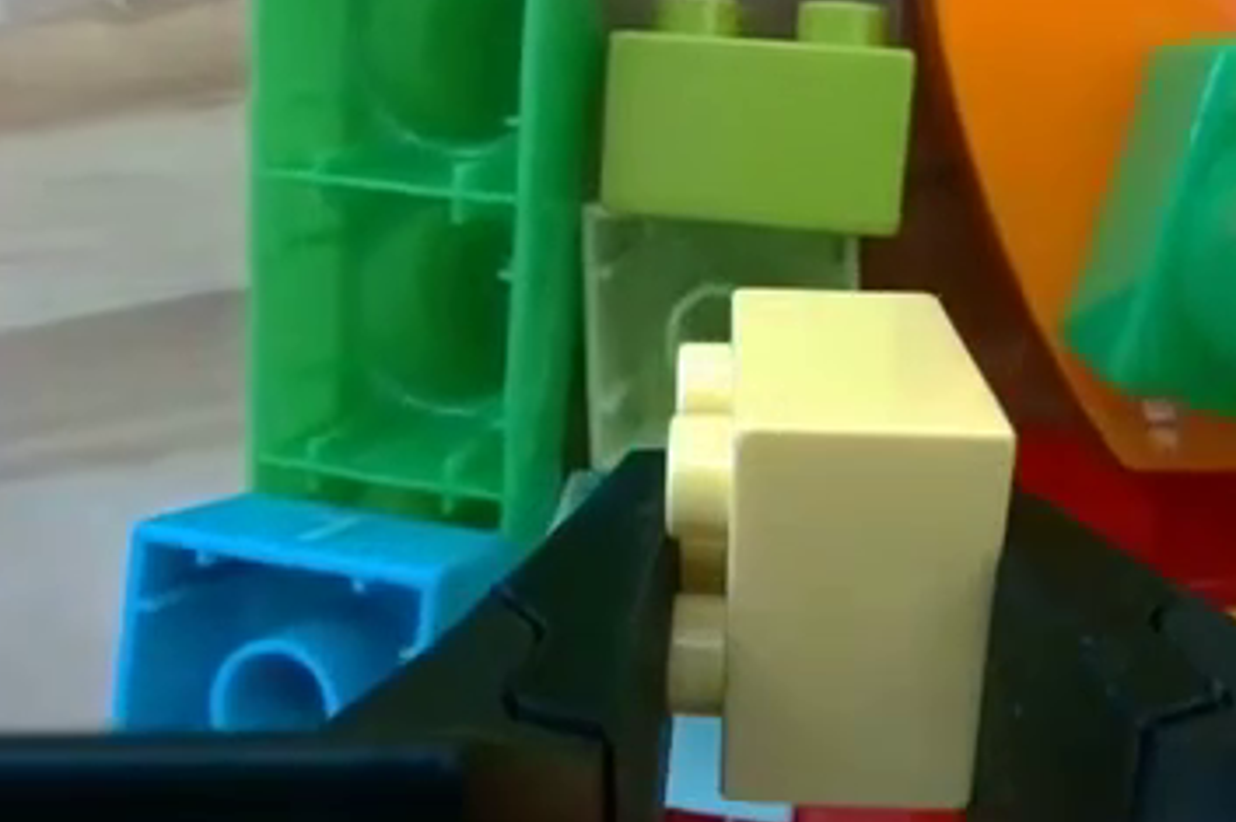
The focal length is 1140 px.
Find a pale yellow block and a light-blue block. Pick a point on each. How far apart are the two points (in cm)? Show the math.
Pale yellow block: pixel (870, 421), depth: about 8.1 cm
Light-blue block: pixel (292, 596), depth: about 11.3 cm
Difference across the image: about 5.7 cm
Depth difference = 11.3 - 8.1 = 3.2 cm
Straight-line distance = sqrt(difference across the image^2 + depth difference^2) = sqrt(5.7^2 + 3.2^2) = 6.5 cm
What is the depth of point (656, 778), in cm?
8.4
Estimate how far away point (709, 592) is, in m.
0.089
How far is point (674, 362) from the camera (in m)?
0.127
